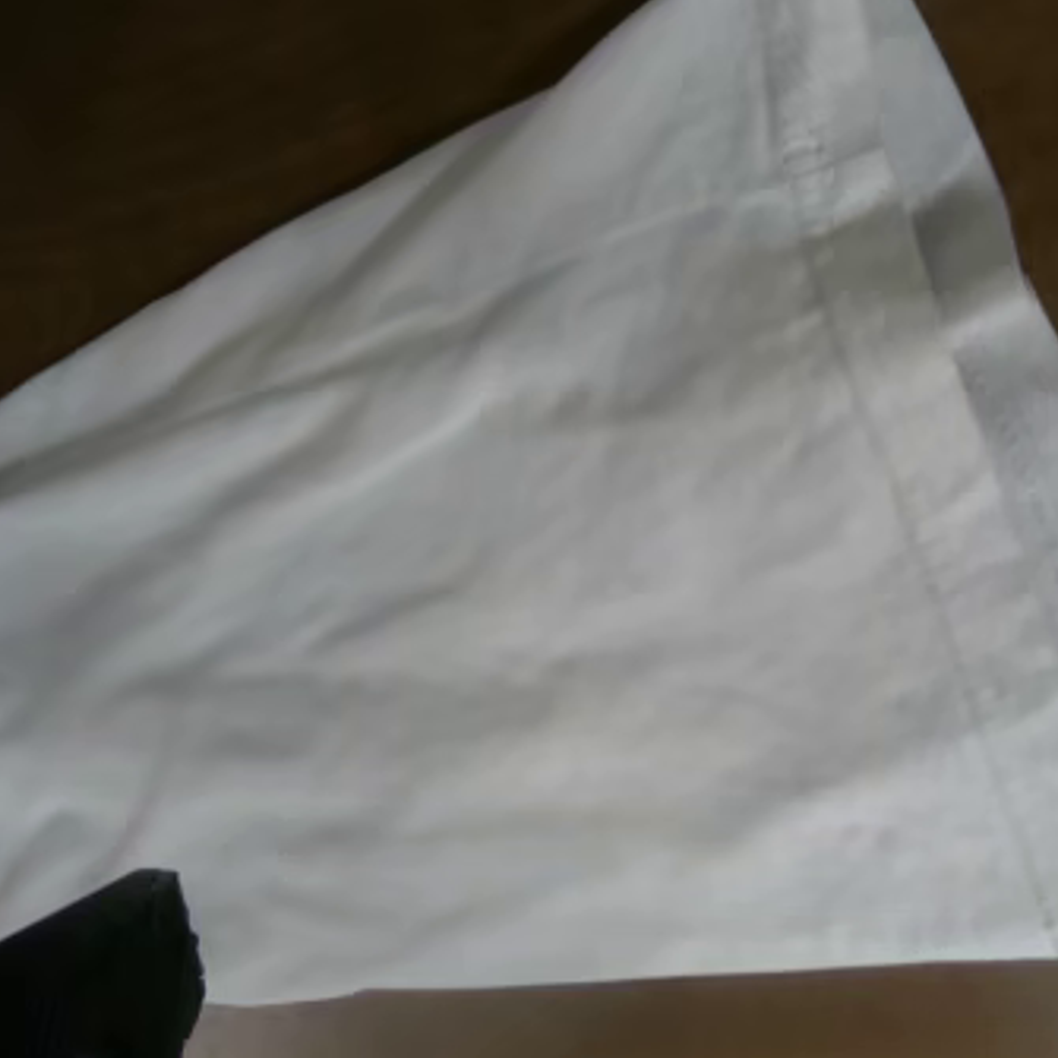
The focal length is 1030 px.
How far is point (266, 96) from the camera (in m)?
0.229
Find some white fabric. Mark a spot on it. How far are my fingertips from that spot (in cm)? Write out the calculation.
Where the fingertips would meet: at (670, 928), depth: about 9.5 cm
White fabric: at (487, 601), depth: about 24.7 cm
Ahead = object depth - fingertip depth = 24.7 - 9.5 = 15.2 cm
Right of the fingertips: about -4.4 cm
Down from the fingertips: about -2.3 cm
Total distance = sqrt(ahead^2 + right^2 + down^2) = sqrt(15.2^2 + (-4.4)^2 + (-2.3)^2) = 16.0 cm
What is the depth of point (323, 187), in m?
0.232
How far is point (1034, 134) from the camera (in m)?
0.198
